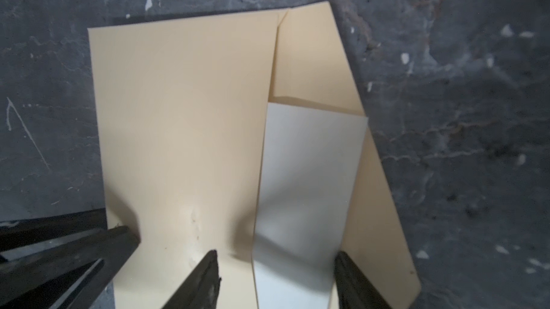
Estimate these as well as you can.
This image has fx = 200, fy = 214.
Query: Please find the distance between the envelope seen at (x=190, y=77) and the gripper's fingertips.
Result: 9.3 centimeters
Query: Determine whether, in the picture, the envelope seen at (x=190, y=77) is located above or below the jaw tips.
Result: above
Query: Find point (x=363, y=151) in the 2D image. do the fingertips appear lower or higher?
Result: lower
